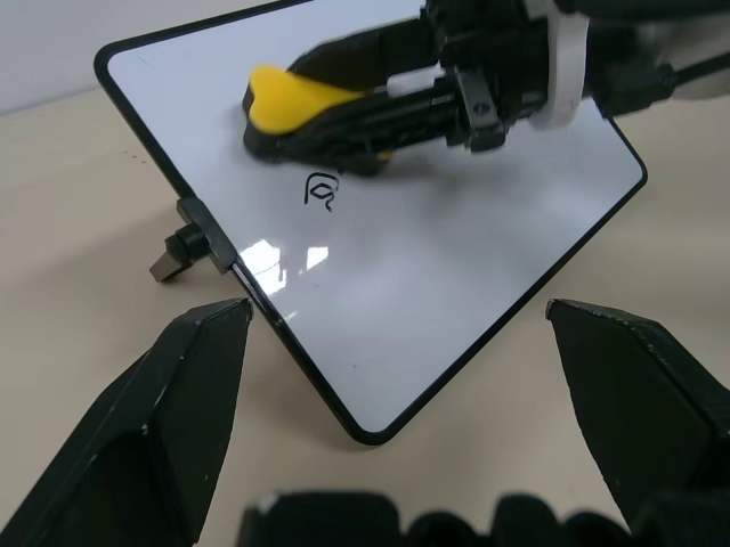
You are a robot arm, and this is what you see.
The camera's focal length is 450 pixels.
Operator: how far away is the spot at x=690, y=465 from the camera in this shot
Robot: Its depth is about 6.2 cm.
Operator: Give me the depth of the scribble located at x=323, y=190.
Robot: Somewhere near 21.0 cm.
Operator: Estimate depth: the spot at x=135, y=40.
Robot: 19.4 cm or so.
Operator: What's the depth to the spot at x=326, y=161?
Robot: It's roughly 21.5 cm from the lens.
Operator: How much distance separates the camera from the spot at x=648, y=495?
Robot: Close to 6.9 cm.
Operator: Please give distance of the scribble located at x=323, y=190 from the spot at x=326, y=161.
Robot: Around 1.6 cm.
Operator: I want to know how far the spot at x=363, y=82 is from the camera.
Robot: Close to 19.7 cm.
Operator: What's the camera's distance to the spot at x=200, y=198?
Robot: Approximately 18.6 cm.
